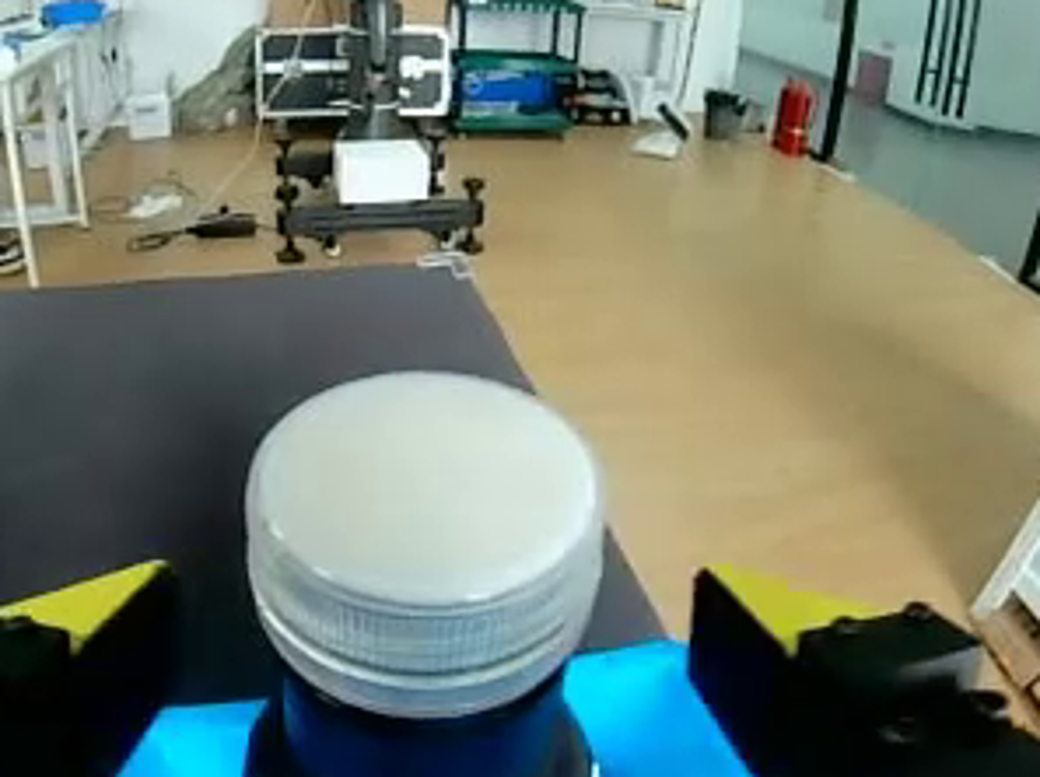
From where the picture was taken, the cap at (418,505) is about 3 inches away.
